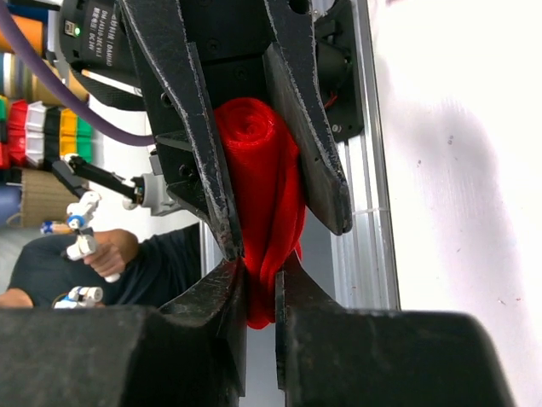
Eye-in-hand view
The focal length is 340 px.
Query: Looking at this photo, what's the depth of the spot at pixel (4, 268), in millimetres? A rough figure will do. Reply in plain English.
Result: The distance between the lens and the spot at pixel (4, 268) is 2007 mm.
Query: is the spot at pixel (511, 177) further away than 100 mm from cam
Write 1 for yes and 0 for no.
Result: 1
Query: Tell me which of the spot at pixel (355, 108) and the spot at pixel (303, 28) is more distant from the lens. Reply in plain English.
Result: From the camera's viewpoint, the farther of the spot at pixel (355, 108) and the spot at pixel (303, 28) is the spot at pixel (355, 108).
Query: What's the depth of the spot at pixel (247, 37) in this frame, in millimetres? A rough figure will do. Reply in plain English.
Result: Along the camera's viewing axis, the spot at pixel (247, 37) is 136 mm out.
Query: Is the gap between the camera and the spot at pixel (407, 325) smaller than 76 mm? Write 1 for yes and 0 for no.
Result: 1
